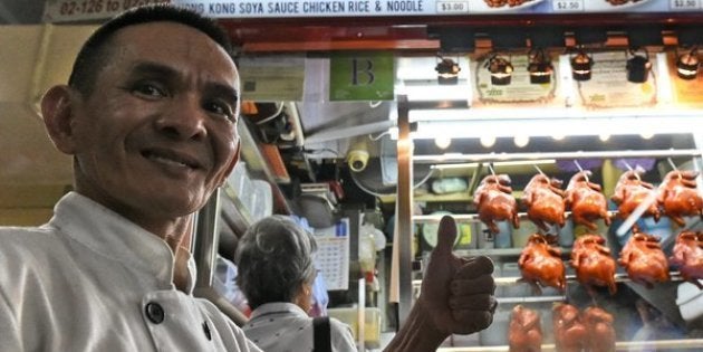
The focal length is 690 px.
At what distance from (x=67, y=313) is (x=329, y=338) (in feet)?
5.66

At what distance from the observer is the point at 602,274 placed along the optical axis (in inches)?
153

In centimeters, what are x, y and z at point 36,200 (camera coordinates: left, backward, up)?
(154, -337, -12)

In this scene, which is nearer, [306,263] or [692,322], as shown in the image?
[306,263]

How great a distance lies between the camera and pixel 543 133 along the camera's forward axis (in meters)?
3.99

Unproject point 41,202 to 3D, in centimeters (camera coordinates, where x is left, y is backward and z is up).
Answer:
(152, -338, -13)

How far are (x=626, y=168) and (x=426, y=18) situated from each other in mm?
1890

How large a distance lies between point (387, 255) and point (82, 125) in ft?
21.1

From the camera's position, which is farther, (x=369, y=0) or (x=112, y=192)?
(x=369, y=0)

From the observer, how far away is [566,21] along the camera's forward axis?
3588mm

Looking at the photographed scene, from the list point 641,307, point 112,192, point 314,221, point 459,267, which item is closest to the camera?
point 112,192

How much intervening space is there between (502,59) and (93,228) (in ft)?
9.57

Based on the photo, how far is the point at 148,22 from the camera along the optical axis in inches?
53.6

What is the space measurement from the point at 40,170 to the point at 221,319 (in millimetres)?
2150

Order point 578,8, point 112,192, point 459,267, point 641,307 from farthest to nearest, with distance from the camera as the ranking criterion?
point 641,307 → point 578,8 → point 459,267 → point 112,192

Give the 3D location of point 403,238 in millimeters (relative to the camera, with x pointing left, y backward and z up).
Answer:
(-284, -3775, -342)

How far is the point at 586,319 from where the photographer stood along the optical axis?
3.99 meters

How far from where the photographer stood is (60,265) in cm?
107

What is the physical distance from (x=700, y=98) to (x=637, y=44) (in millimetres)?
466

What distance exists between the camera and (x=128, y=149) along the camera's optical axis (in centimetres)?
121

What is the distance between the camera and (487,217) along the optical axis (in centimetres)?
405

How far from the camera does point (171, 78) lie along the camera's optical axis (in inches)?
50.1

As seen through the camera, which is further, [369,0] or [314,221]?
[314,221]
